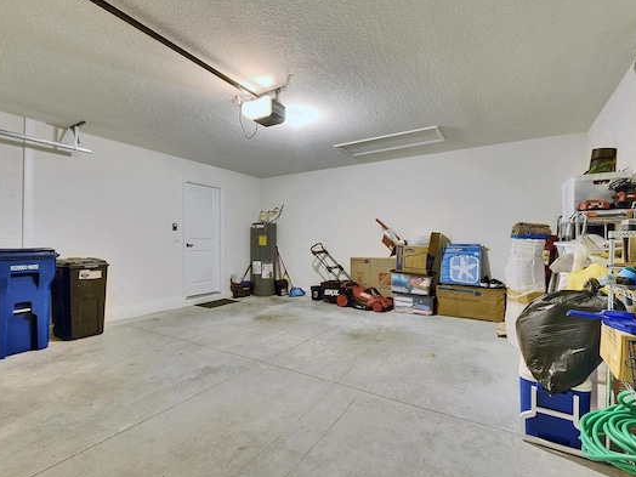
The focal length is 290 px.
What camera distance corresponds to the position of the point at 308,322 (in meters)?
4.22

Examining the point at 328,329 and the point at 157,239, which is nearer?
the point at 328,329

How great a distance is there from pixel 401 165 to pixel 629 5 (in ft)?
11.5

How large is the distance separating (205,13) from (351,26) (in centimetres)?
97

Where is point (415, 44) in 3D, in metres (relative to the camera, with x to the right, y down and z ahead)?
(0.73, -1.47, 2.26)

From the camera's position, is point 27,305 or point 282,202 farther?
point 282,202

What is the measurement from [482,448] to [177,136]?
456 cm

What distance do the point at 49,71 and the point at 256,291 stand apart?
4.76m

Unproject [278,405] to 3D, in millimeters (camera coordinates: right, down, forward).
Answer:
(-281, 1155, 2036)

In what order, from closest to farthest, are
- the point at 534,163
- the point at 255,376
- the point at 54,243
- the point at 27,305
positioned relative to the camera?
1. the point at 255,376
2. the point at 27,305
3. the point at 54,243
4. the point at 534,163

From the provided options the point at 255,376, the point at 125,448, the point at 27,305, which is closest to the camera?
the point at 125,448

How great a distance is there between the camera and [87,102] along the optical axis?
2976 millimetres

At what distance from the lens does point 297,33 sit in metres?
2.05

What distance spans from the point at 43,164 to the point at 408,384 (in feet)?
15.7

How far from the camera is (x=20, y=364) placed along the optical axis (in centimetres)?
259

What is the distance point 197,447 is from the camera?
5.28ft

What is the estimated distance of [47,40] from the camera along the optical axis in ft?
6.65

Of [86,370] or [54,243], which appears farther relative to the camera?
[54,243]

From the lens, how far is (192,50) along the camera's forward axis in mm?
2213

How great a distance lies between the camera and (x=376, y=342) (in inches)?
133

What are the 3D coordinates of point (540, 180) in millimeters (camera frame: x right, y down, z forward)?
(3183, -844, 4464)

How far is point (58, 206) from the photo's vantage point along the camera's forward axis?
142 inches

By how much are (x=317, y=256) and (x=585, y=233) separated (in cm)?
415
